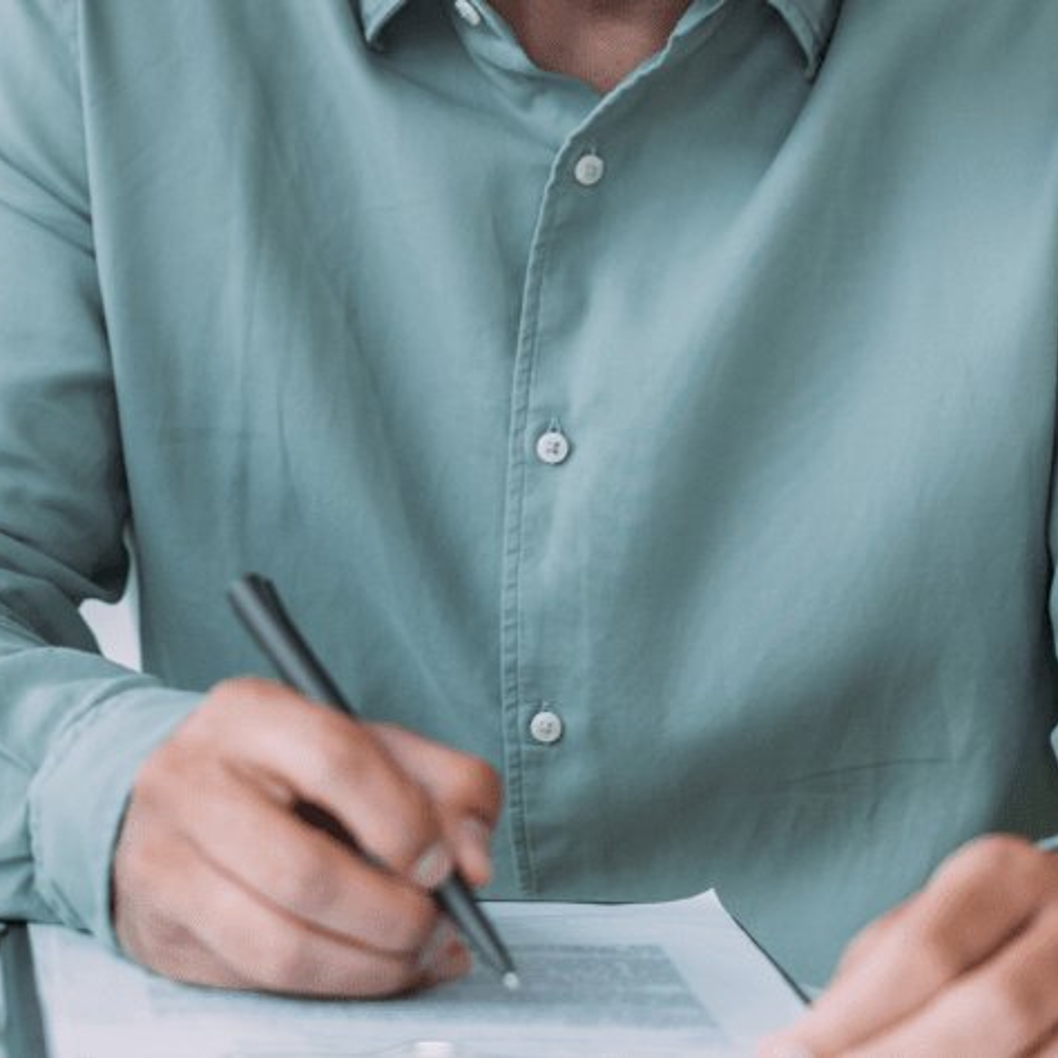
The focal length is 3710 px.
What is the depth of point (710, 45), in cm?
148.9
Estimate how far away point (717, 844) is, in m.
1.522
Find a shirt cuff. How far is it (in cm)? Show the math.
Pixel: (94, 800)
Opposite edges: (56, 916), (135, 690)
Size in pixels = √((135 − 56)² + (916 − 690)²) = 239 px
Actual size ≈ 7.6 cm
Depth = focal length × actual size ÷ size in pixels = 3710 × 7.6 ÷ 239 = 118.0 cm
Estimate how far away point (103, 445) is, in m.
1.534
